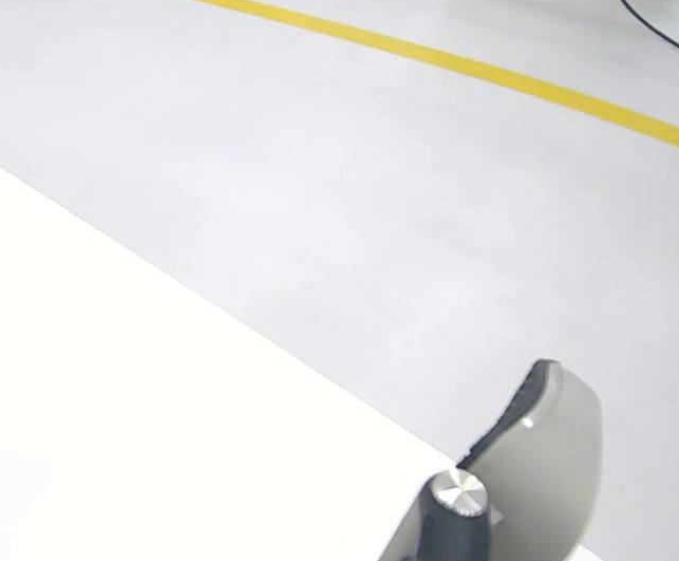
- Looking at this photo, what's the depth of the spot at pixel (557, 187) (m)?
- 1.478 m
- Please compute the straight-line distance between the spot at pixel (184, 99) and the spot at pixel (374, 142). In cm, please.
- 61.8 cm
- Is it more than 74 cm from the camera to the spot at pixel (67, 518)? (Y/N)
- N
